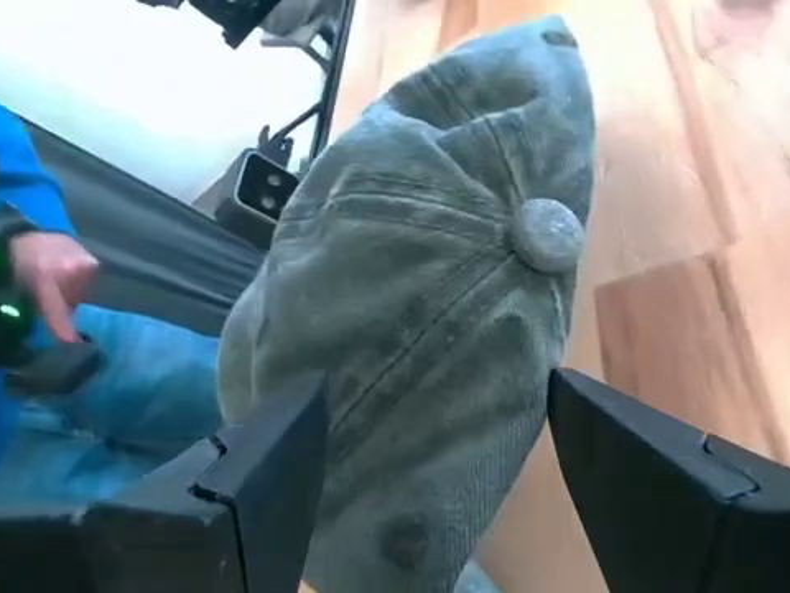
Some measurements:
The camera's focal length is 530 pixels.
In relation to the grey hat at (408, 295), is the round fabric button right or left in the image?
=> right
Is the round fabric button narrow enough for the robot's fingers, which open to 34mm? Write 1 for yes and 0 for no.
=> 1
